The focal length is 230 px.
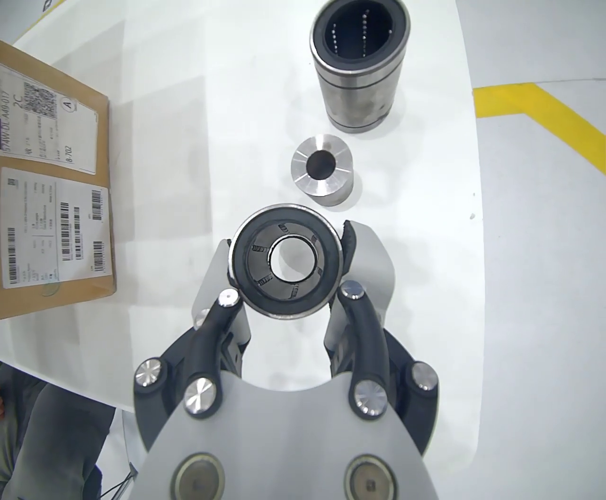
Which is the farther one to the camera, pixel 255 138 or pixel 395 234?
pixel 255 138

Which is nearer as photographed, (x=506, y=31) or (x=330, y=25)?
(x=330, y=25)

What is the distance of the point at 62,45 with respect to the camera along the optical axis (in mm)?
291

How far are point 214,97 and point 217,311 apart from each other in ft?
0.70

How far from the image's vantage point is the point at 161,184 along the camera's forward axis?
233 millimetres

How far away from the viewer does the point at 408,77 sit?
161mm

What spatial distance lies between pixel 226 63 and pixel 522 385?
103.6cm

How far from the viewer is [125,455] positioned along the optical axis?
60.6 cm

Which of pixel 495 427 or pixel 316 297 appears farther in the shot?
pixel 495 427

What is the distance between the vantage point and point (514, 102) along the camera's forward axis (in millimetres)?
611

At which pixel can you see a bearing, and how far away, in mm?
(244,261), 100 mm

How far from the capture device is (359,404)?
0.05m

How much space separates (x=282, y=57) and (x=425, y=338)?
0.854 feet

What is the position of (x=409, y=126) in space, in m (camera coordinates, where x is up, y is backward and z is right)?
(0.086, -0.162, 0.086)

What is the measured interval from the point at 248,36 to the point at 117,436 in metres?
1.01

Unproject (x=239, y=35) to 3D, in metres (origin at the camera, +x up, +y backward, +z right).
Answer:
(0.196, -0.203, -0.051)

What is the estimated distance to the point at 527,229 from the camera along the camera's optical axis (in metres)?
0.60

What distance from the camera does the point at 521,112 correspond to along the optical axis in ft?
1.99
